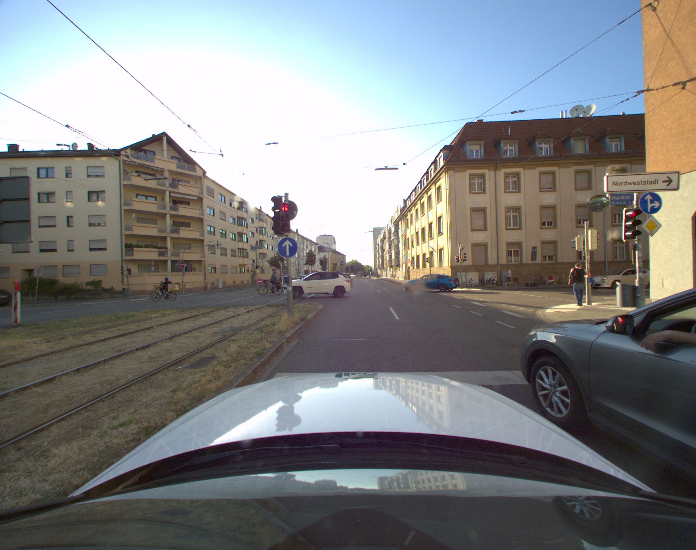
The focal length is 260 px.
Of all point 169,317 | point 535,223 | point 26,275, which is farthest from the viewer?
point 26,275

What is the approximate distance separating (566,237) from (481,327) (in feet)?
80.6

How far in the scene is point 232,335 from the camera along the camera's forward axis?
252 inches

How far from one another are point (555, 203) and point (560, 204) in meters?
0.51

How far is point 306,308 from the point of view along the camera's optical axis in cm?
1037

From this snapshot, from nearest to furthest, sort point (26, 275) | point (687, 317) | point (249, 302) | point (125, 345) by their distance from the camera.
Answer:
point (687, 317)
point (125, 345)
point (249, 302)
point (26, 275)

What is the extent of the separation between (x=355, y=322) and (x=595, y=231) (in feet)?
35.6

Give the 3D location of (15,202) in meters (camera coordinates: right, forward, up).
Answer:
(-9.38, 7.24, 1.95)

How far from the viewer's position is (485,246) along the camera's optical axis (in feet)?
82.4

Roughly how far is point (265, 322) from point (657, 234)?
12.6 metres

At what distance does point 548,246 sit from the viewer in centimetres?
2496

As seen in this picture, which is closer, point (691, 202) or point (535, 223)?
point (691, 202)

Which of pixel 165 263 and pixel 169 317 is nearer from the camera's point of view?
pixel 169 317

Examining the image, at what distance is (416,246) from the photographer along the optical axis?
38598 millimetres

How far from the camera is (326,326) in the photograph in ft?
24.6

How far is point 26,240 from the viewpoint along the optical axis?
7.24 m

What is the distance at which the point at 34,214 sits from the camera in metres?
7.20

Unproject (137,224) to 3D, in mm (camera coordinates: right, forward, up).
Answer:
(-24073, 29043, 5358)

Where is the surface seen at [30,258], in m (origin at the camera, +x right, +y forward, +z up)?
(-36.64, 29.56, 1.64)

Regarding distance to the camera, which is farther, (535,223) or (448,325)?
(535,223)

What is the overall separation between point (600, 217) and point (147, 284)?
1869 inches

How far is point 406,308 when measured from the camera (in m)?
11.1

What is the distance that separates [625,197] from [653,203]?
0.62 m
